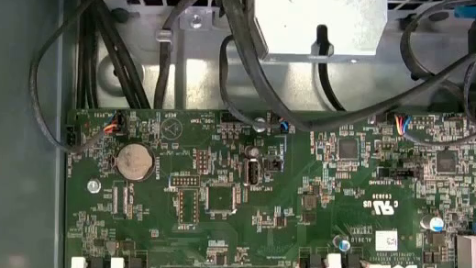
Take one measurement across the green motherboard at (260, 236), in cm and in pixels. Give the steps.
Real span ≈ 22.5 cm
Edge pixels: (65, 231), (455, 241)
Span in the image = √((455 - 65)² + (241 - 231)²) = 390 px
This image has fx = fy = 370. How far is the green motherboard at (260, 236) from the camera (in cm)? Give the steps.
Distance = focal length × real span / span in the image = 370 × 22.5 / 390 = 21.3 cm
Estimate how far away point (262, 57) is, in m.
0.137
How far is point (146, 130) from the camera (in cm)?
20.9
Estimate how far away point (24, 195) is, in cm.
16.3
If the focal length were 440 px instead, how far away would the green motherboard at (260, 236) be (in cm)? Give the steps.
Distance = focal length × real span / span in the image = 440 × 22.5 / 390 = 25.4 cm
